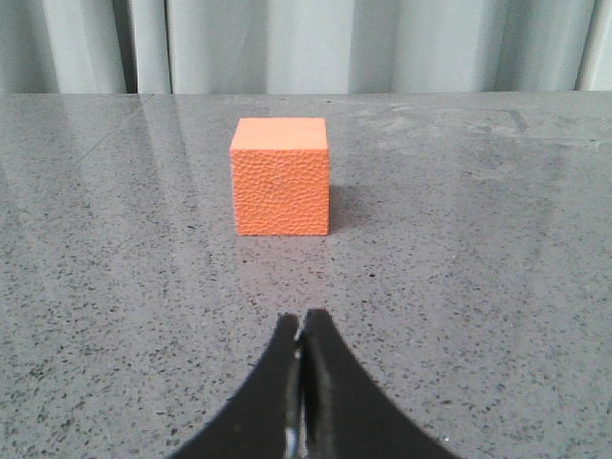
**For the point at <34, 100> and the point at <445, 268>, whose distance to the camera is larger?**
point at <34, 100>

**Say how far the point at <498, 343> is from the orange block at <280, 175>. In centimeters, please. Digits only.**
14.9

**Work out how far the orange block at <280, 175> is from the camera's viewpoint. In centimeters, please. Digits only.**
29.4

**How far back from the lens is the point at <326, 11>, in centimeters? Digits only.**
59.3

**Depth check: is the point at <498, 343> in front of the point at <324, 360> from the camera's point of view?**
no

**Please tell me the depth of the point at <178, 68> as seen from the camera. In centimeters, please. Digits only.**
62.3

**i need the depth for the point at <491, 283>
In centimeters, please. Digits only.**
27.0

